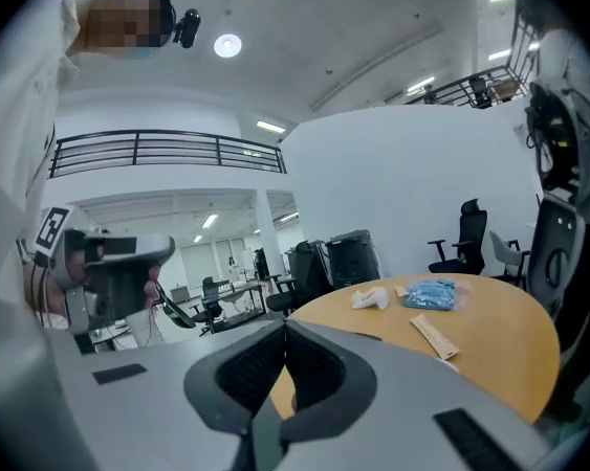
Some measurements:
spatial distance the point at (x=215, y=291) to the point at (x=239, y=297) (meters)	0.8
spatial distance the point at (x=258, y=121) to the point at (x=204, y=243) (meters)	4.7
spatial distance the point at (x=195, y=148) to the point at (x=227, y=208) (meters)	1.6
